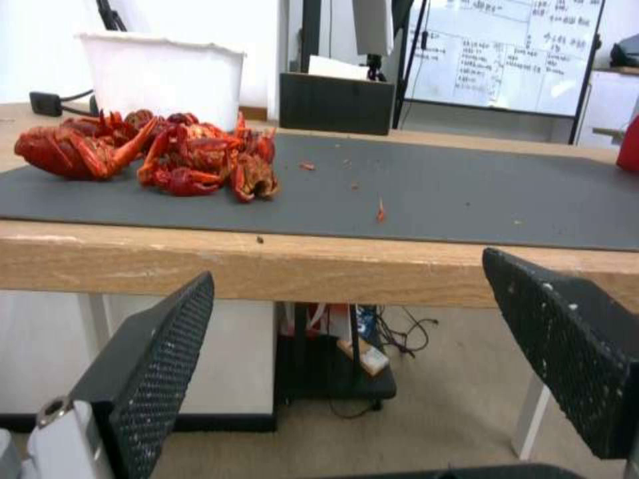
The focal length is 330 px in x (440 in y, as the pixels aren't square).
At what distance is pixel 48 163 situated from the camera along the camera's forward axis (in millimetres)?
236

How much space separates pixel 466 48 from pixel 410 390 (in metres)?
2.12

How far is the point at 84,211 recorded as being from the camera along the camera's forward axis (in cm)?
19.7

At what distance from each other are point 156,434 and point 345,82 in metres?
0.63

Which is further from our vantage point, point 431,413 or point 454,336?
point 454,336

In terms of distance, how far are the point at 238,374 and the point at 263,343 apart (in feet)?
0.40

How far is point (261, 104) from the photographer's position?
2.622 feet

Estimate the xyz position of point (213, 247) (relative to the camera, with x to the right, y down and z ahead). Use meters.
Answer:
(-0.058, 0.002, 0.177)

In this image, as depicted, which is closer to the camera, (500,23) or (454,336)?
(454,336)

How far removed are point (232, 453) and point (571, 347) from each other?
3.660 ft

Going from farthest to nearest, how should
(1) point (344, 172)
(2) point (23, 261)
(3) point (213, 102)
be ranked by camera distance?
(3) point (213, 102) → (1) point (344, 172) → (2) point (23, 261)

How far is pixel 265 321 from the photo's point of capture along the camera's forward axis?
0.98 meters

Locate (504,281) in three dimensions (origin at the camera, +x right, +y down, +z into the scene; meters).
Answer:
(0.059, 0.010, 0.102)

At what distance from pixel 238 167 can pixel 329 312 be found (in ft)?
3.31

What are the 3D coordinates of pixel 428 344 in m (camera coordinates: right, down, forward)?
(0.520, 0.368, 1.526)

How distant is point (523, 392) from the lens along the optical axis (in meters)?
1.32

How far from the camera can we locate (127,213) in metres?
0.20

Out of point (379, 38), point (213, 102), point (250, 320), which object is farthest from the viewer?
point (379, 38)

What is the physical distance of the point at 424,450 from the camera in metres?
1.08

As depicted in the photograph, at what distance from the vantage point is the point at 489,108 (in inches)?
103.25

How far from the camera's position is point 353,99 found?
65.0 centimetres

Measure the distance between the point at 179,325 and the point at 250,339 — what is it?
949 millimetres
